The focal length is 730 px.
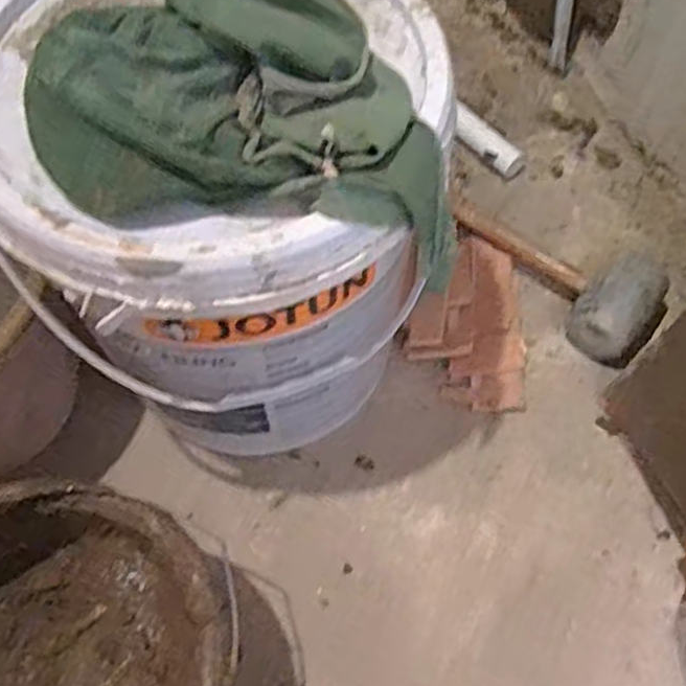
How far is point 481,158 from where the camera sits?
861 mm

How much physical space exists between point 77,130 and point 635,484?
550 millimetres

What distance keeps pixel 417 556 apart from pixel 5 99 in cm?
47.6

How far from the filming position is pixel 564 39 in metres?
0.873

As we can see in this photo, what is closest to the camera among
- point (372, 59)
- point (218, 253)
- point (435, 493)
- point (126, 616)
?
point (218, 253)

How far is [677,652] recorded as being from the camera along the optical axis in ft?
1.959

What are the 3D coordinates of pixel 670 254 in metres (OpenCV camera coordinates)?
(0.361, -0.097, 0.787)

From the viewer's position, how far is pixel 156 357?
508 millimetres

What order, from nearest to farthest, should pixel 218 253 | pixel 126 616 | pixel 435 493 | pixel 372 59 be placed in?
pixel 218 253 → pixel 372 59 → pixel 126 616 → pixel 435 493

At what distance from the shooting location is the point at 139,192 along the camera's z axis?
398 mm

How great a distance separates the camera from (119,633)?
510 mm

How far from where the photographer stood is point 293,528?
661 mm

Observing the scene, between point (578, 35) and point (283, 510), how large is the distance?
64.7 cm

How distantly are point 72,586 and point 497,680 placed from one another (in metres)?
0.341

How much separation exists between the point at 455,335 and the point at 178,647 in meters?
0.379

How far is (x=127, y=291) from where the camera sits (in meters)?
0.397

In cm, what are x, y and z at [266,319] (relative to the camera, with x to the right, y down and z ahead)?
(-4.8, -1.5, 45.9)

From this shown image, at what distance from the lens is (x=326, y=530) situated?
2.161 feet

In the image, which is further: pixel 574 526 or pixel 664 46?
pixel 664 46

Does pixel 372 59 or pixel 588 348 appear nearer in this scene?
pixel 372 59

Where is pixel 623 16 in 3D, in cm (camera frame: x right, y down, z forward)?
(30.7, -35.7, 78.1)

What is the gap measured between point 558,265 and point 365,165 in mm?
375
